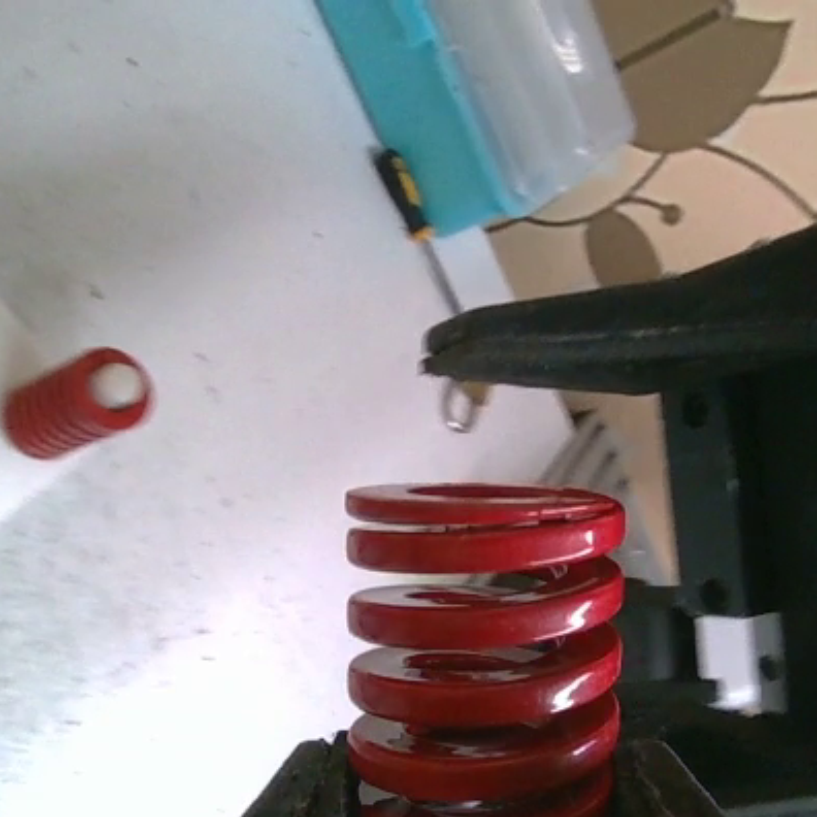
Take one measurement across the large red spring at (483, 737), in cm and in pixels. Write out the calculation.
Real size ≈ 2.9 cm
Endpoints: (349, 737), (615, 737)
Apparent size = 615 - 349 = 266 px
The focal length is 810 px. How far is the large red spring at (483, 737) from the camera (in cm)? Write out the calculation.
Distance from the camera = focal length · real size / apparent size = 810 · 2.9 / 266 = 8.8 cm
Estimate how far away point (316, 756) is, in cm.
8.2
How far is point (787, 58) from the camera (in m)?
0.557
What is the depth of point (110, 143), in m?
0.372
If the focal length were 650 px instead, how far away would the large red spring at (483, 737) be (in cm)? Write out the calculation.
Distance from the camera = focal length · real size / apparent size = 650 · 2.9 / 266 = 7.1 cm
